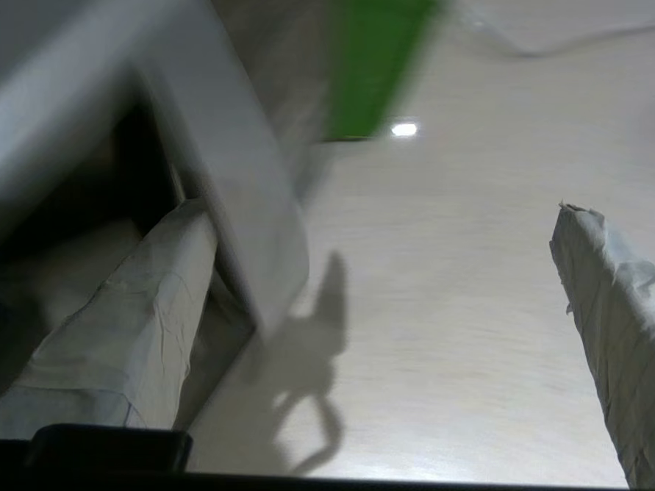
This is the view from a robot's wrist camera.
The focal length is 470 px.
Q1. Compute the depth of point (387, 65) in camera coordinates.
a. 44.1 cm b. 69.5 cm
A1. a.

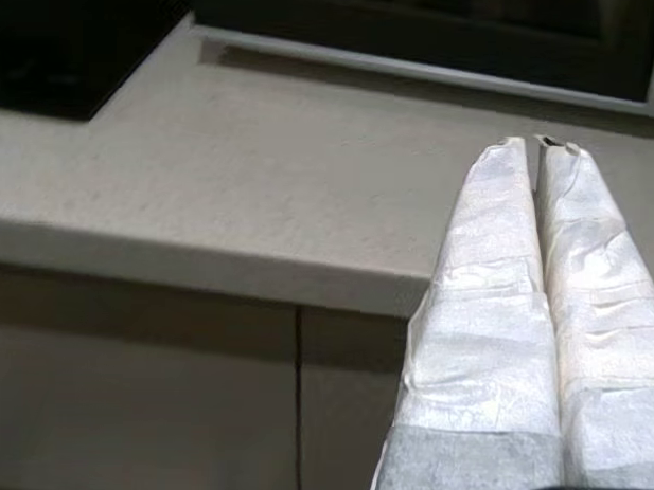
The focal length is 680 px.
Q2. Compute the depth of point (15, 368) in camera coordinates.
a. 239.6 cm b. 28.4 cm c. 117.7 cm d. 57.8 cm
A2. d.

